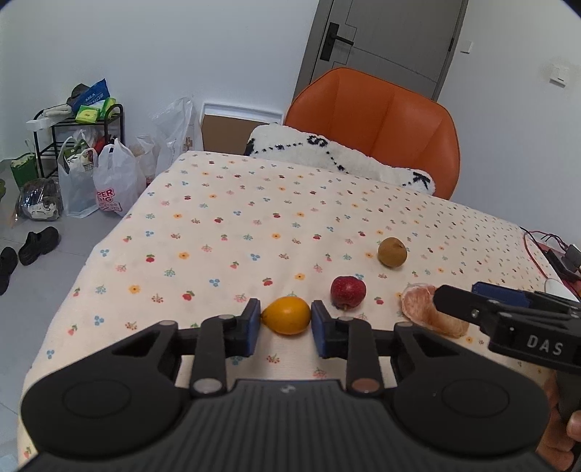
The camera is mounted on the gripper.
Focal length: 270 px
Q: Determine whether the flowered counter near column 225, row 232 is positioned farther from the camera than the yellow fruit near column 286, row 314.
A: yes
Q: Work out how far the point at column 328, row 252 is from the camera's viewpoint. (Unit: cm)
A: 23.1
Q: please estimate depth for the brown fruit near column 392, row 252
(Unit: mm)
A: 226
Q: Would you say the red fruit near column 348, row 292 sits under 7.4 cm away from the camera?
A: no
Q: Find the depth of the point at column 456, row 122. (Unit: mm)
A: 1204
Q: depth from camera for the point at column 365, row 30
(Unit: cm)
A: 109.7
